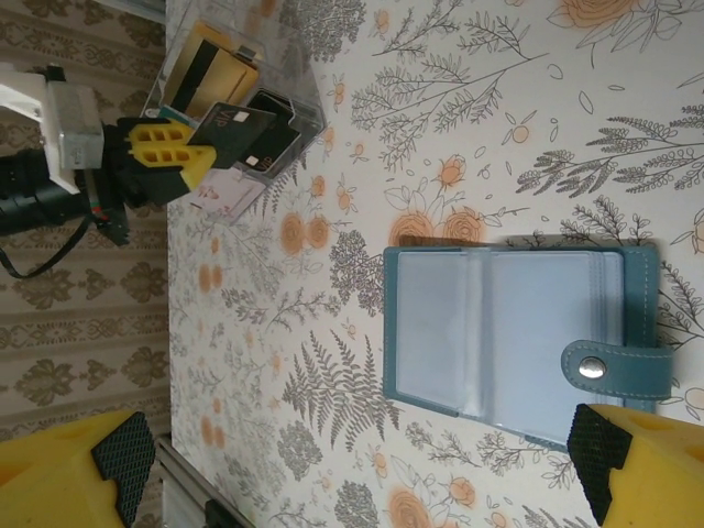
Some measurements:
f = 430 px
proximity winner the spot at pixel (x=55, y=386) vs the card holder at (x=506, y=330): The card holder at (x=506, y=330).
proximity winner the spot at pixel (x=518, y=472) vs the spot at pixel (x=322, y=165): The spot at pixel (x=518, y=472).
proximity winner the spot at pixel (x=250, y=420) vs the spot at pixel (x=361, y=397): The spot at pixel (x=361, y=397).
proximity winner the spot at pixel (x=32, y=184) vs the spot at pixel (x=174, y=381): The spot at pixel (x=32, y=184).
est. distance the card holder at (x=506, y=330) to the spot at pixel (x=322, y=165): 0.211 m.
